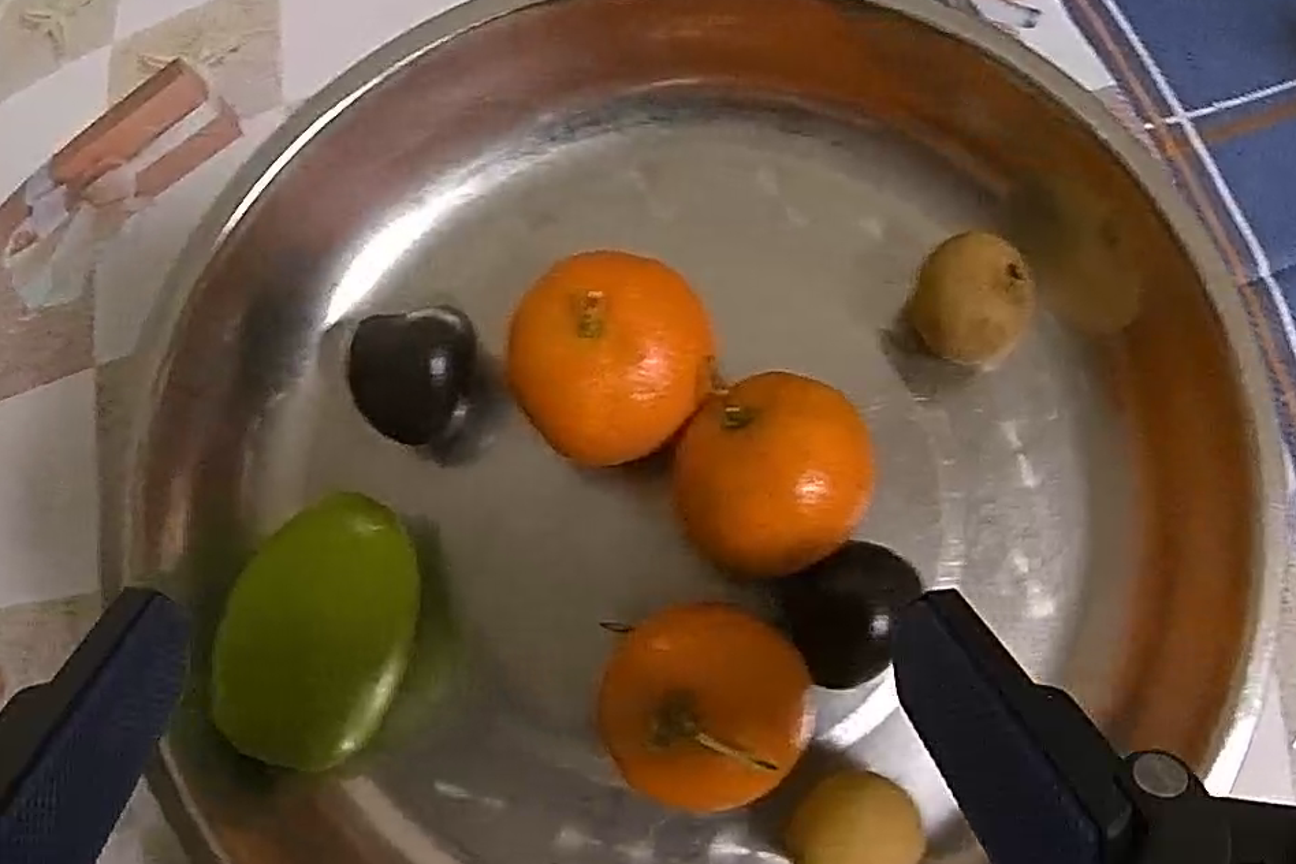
How wide does the hand have to open to take the dark fruit seen at (413, 362)? In m, please. Digits only. -> 0.026
camera to the dark fruit seen at (413, 362) distance pls
In m, please. Digits only. -> 0.162
How much is the distance from the dark fruit seen at (413, 362) to the green fruit seen at (321, 610)? In m, please. Digits only. -> 0.051
